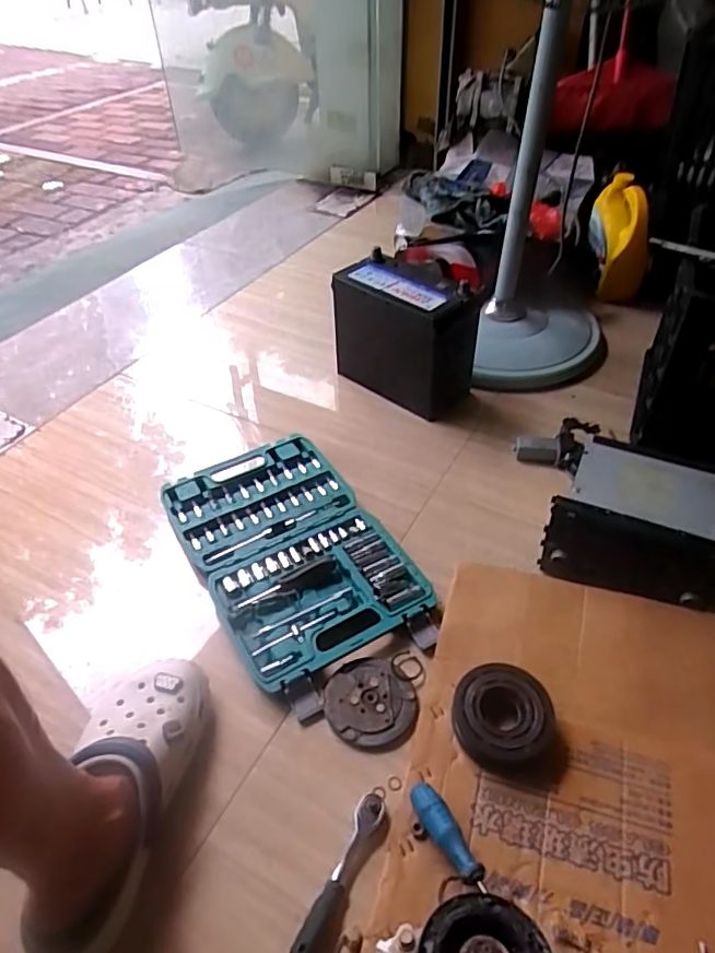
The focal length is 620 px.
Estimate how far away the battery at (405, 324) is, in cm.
105.6
